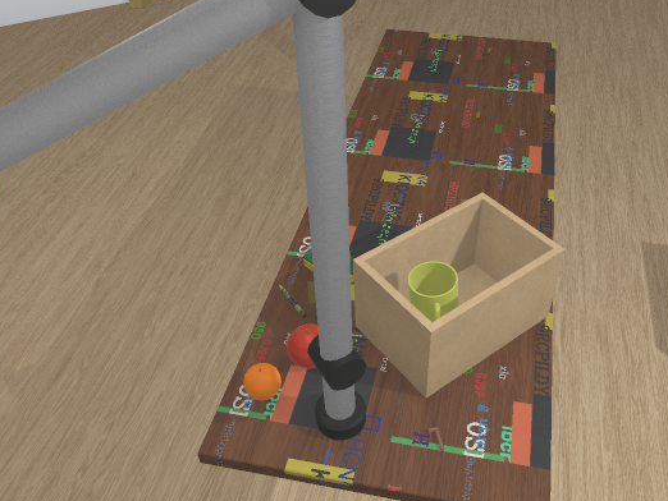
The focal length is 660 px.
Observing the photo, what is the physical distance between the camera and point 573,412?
1.79 m

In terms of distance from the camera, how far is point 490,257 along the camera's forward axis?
4.141 ft

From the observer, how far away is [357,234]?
140.7cm

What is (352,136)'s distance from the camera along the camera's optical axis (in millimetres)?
1688

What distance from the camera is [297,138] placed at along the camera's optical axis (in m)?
2.87

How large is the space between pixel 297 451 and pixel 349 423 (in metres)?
0.09

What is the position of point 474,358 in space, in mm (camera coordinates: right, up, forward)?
(242, -186, 1120)

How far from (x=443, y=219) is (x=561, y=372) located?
960mm

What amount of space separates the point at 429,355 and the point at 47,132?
63.6cm

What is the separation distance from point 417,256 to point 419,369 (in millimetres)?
219

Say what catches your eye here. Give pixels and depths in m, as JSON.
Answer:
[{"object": "mug", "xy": [434, 284], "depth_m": 1.156}]

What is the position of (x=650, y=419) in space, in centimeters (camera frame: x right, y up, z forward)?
(87.4, -46.8, 176.2)

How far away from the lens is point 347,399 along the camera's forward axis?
1003mm

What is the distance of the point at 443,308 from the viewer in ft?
3.55

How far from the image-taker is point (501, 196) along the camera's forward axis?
148.0 centimetres

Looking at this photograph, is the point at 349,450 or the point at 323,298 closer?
the point at 323,298
